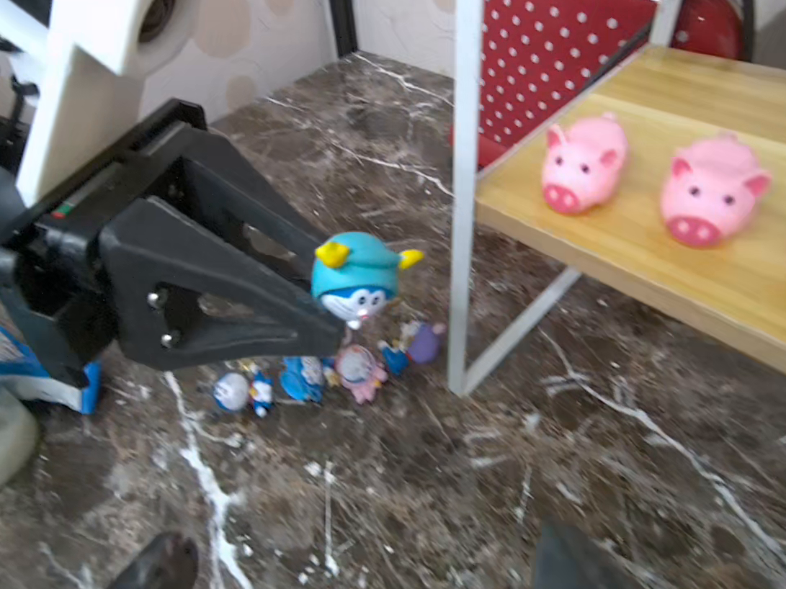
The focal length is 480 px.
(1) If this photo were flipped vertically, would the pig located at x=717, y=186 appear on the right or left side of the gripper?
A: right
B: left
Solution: A
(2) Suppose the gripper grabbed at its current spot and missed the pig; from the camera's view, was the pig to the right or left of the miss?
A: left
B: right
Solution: B
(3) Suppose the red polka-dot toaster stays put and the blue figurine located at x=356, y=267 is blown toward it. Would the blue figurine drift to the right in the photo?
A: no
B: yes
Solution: B
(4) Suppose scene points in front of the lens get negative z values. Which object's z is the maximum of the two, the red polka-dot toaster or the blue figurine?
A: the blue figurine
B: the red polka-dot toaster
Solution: A
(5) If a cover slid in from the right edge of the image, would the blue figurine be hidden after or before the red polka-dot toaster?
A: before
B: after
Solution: B
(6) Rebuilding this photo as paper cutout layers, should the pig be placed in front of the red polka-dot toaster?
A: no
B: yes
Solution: B
